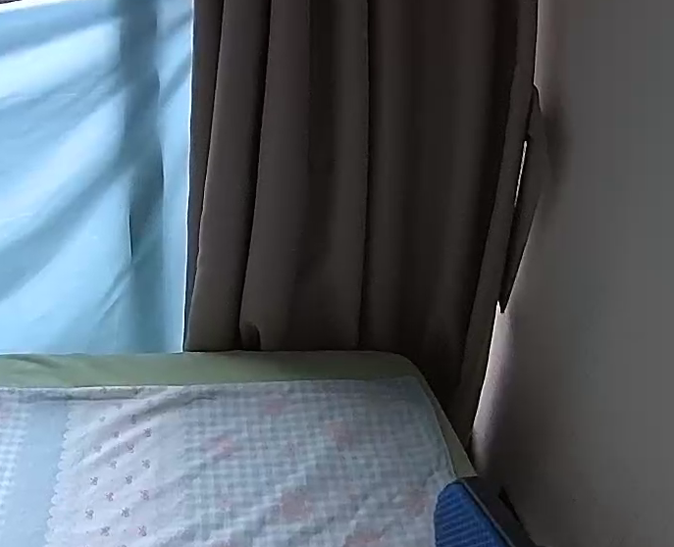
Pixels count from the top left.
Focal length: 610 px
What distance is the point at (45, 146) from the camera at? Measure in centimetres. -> 105.4 cm
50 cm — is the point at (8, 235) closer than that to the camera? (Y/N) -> N
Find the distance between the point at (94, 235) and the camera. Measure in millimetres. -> 1165 mm
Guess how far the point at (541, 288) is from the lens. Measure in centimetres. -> 103.1 cm
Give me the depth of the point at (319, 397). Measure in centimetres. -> 100.7 cm
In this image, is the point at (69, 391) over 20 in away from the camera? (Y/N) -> Y
